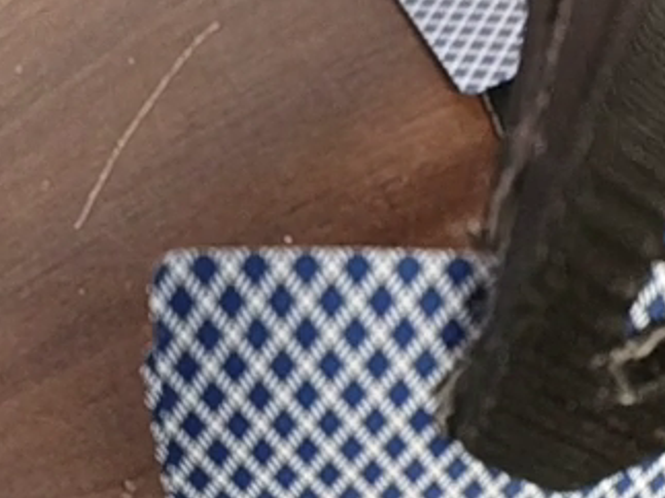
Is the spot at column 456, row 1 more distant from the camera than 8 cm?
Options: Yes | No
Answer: Yes
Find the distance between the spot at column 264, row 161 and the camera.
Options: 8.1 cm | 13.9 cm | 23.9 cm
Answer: 13.9 cm
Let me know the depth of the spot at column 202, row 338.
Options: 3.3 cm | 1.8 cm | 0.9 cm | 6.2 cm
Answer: 6.2 cm
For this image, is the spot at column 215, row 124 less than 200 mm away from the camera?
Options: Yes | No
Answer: Yes
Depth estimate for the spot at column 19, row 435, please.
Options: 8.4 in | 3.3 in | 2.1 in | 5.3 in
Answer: 5.3 in
